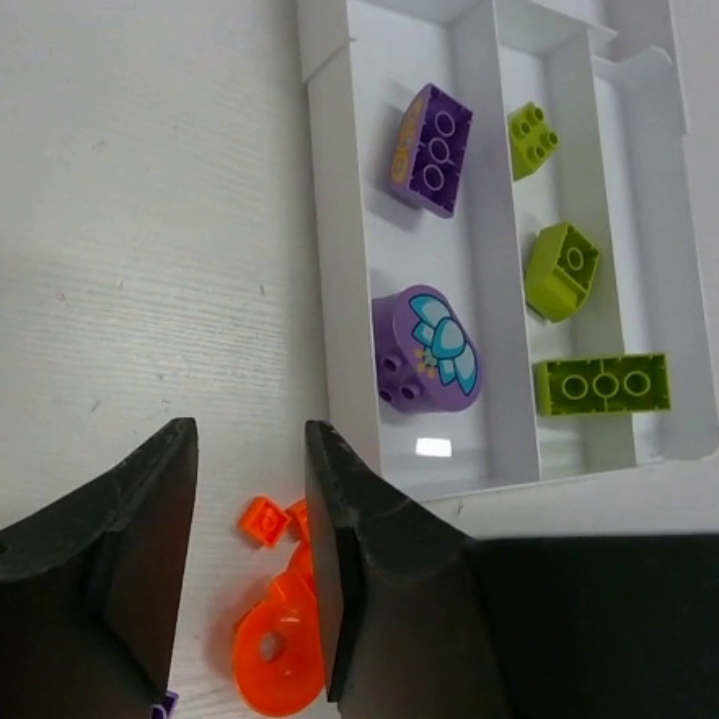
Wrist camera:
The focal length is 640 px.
If y grows downward from the top of the photo, does the round translucent orange lego located at (277, 659) have a smaller y than the purple brick located at (434, 126)? Answer in JSON.
Answer: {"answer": "no"}
From the camera's viewpoint, would 'go left of the round translucent orange lego located at (277, 659)' be a good hint for finding the purple brick located at (434, 126)? Answer in JSON.
Answer: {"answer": "no"}
Suppose I mirror this picture across its vertical axis. Would the white tray located at (571, 36) then appear on the right or left? Answer in JSON.
Answer: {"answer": "left"}
From the viewpoint of someone standing in front of the camera but facing toward the lens, on which side, right or left, does the purple brick located at (434, 126) sit relative to the round translucent orange lego located at (277, 659)? Answer in JSON.
Answer: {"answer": "left"}
